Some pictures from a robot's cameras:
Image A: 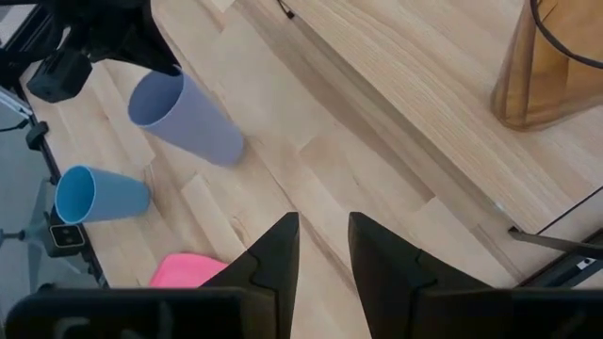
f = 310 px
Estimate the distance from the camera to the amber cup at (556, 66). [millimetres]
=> about 159 mm
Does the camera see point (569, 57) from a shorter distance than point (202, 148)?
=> yes
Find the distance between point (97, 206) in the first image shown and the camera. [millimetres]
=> about 396 mm
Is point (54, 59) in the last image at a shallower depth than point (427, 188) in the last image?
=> yes
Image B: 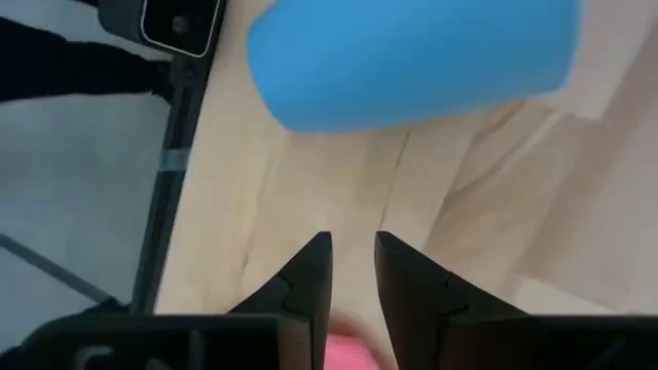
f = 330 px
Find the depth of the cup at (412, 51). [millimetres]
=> about 101 mm
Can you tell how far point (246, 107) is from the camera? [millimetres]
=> about 190 mm
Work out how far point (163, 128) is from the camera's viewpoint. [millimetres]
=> about 207 mm
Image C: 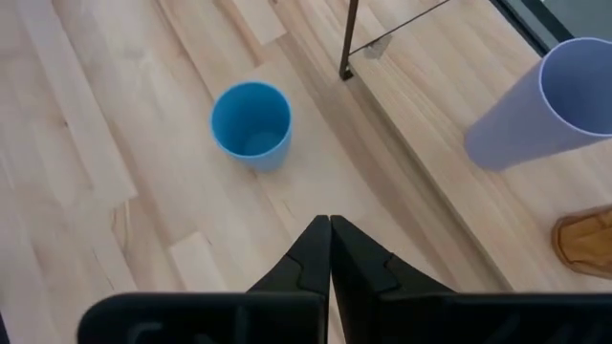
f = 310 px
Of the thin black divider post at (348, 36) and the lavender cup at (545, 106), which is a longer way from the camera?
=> the thin black divider post
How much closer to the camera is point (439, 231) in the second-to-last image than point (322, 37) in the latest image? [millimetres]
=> 257 mm
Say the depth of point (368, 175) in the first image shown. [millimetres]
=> about 374 mm
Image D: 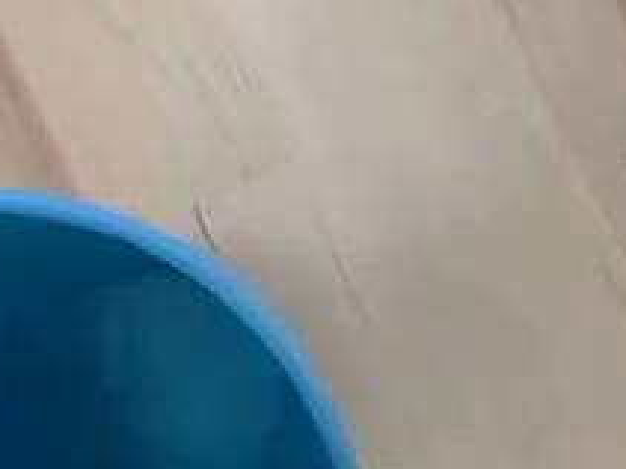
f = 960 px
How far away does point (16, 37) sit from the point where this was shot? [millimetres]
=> about 209 mm
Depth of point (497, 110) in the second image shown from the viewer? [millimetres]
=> about 157 mm
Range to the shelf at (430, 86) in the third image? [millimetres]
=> about 362 mm
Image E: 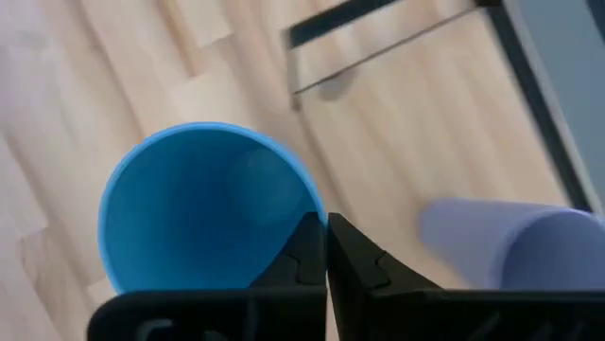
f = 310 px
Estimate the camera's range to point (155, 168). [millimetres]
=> about 115 mm
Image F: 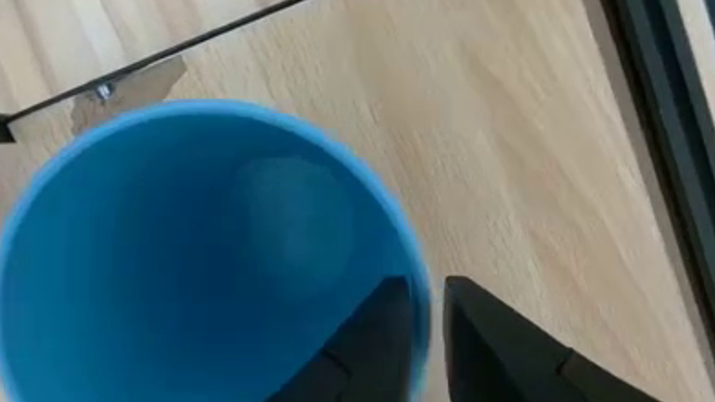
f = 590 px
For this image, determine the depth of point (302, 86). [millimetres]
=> about 203 mm
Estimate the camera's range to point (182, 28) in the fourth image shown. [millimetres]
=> about 204 mm
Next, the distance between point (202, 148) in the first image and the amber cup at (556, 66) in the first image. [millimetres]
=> about 326 mm
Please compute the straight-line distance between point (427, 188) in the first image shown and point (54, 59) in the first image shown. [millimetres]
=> about 368 mm
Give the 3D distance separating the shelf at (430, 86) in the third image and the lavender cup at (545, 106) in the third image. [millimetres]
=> about 157 mm
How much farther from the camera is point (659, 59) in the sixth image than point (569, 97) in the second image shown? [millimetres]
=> 78 mm
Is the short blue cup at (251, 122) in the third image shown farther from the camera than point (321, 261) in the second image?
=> yes
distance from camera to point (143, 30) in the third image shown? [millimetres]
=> about 440 mm
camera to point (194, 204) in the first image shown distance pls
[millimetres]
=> about 456 mm
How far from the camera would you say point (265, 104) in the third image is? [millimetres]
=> about 336 mm
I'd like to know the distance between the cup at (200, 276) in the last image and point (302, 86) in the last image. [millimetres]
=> about 75 mm
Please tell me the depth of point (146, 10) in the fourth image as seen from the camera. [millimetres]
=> about 206 mm
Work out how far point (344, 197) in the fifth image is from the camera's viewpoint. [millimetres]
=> about 298 mm
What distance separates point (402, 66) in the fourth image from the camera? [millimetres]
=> about 198 mm
